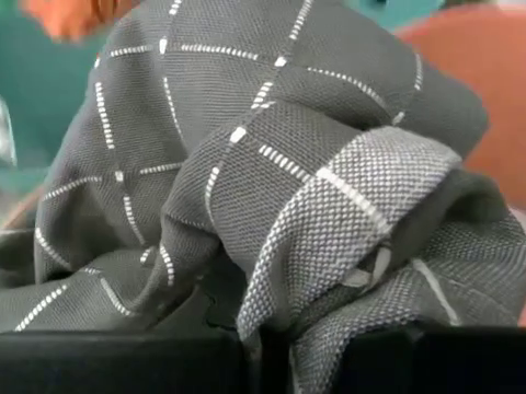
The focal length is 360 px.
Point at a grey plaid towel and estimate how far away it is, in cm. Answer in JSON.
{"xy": [271, 137], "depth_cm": 6.7}
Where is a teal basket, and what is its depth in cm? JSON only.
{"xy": [30, 69], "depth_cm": 27.8}
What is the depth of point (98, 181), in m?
0.096
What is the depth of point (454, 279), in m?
0.065
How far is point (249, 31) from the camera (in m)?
0.087
